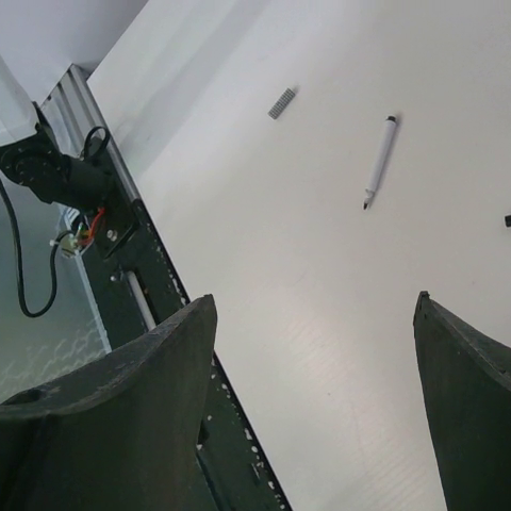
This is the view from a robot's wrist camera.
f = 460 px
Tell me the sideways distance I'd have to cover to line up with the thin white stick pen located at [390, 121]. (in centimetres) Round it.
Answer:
7 cm right
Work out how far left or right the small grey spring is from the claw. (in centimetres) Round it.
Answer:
3 cm left
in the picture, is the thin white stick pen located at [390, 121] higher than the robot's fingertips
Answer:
yes
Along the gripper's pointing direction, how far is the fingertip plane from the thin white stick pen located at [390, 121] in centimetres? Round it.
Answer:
27 cm
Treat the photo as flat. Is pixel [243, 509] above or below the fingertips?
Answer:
below
